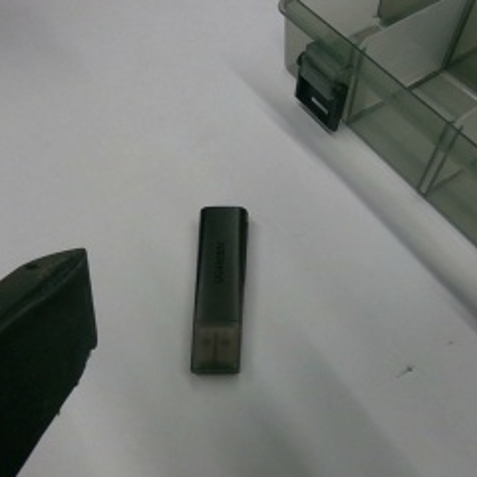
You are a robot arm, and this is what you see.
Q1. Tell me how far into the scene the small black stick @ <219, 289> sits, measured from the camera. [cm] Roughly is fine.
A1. around 15 centimeters

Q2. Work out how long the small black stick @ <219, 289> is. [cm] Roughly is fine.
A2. around 6 centimeters

